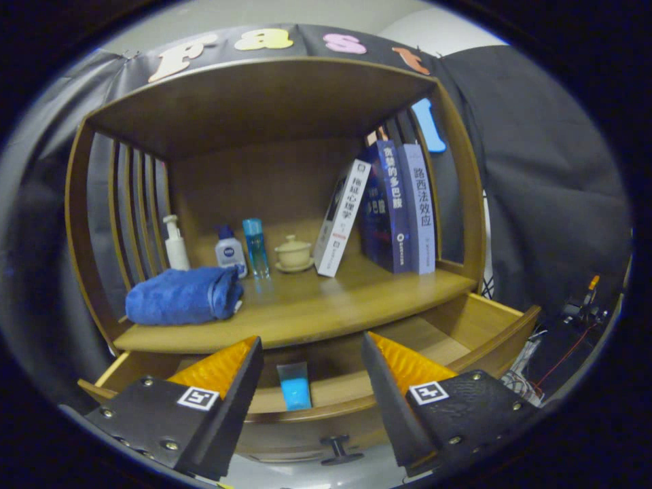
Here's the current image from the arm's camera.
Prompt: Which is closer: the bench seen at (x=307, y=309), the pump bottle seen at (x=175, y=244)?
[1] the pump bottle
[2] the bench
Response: [2]

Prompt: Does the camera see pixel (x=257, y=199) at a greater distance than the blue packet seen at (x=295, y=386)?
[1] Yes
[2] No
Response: [1]

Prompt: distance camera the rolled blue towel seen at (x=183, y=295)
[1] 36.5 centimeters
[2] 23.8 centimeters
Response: [2]

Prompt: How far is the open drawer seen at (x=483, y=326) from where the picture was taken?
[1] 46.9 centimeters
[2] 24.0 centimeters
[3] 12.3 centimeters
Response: [2]

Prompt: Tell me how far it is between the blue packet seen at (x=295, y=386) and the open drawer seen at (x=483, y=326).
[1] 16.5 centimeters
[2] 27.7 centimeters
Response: [2]

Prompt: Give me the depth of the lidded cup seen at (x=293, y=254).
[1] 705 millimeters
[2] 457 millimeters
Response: [2]

